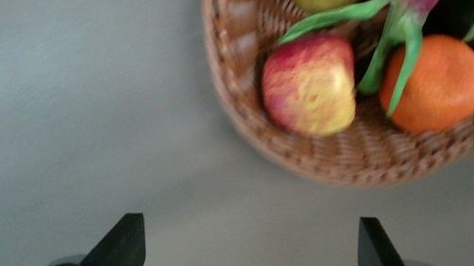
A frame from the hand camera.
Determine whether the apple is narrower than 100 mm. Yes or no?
yes
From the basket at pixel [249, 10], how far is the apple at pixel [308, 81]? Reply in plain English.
Straight line: 77 mm.
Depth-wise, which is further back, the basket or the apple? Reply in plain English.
The basket is the farther one.
